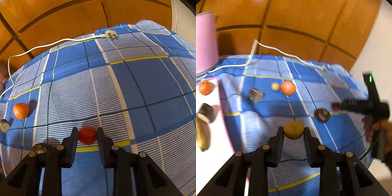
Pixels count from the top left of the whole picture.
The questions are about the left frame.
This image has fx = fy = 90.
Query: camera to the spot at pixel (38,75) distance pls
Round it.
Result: 23 centimetres
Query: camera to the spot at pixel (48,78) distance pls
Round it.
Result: 21 centimetres
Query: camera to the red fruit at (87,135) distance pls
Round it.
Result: 11 centimetres
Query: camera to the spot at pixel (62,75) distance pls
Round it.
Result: 20 centimetres
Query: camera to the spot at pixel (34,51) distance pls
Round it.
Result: 32 centimetres
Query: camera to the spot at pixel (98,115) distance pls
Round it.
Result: 14 centimetres
